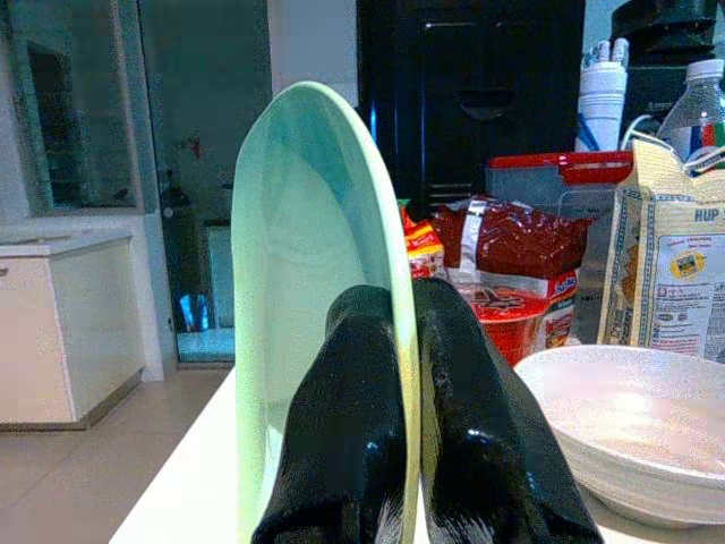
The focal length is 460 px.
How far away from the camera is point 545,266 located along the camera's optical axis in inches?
17.63

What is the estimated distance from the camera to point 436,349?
67 mm

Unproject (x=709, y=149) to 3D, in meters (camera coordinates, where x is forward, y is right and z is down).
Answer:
(0.426, 0.328, -0.112)

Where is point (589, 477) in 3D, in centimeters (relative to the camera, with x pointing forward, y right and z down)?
(24.0, 12.1, 11.2)

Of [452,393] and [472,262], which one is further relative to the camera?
[472,262]

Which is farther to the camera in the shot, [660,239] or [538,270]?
[538,270]

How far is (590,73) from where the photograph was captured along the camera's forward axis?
2.008 ft

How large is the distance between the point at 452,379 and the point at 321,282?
106 millimetres

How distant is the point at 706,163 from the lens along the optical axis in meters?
0.411

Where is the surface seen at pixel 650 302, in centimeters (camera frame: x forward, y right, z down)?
(38.8, 24.8, 3.0)

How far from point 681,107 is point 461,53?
264 mm

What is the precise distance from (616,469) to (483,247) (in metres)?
0.287

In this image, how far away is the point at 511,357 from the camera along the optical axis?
0.379 m

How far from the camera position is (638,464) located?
207 millimetres

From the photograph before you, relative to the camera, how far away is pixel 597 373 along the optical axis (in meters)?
0.333

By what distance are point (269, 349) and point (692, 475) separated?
0.196m

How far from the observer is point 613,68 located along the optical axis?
1.994 feet

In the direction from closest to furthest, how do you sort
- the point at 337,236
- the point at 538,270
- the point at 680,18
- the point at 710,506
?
the point at 337,236 → the point at 710,506 → the point at 538,270 → the point at 680,18

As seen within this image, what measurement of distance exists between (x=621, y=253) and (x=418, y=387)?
0.428 meters

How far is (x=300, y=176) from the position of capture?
0.165 meters

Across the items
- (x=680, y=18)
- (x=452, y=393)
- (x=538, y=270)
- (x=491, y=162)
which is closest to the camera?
(x=452, y=393)

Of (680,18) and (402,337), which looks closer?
(402,337)

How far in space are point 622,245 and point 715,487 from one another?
26.9cm
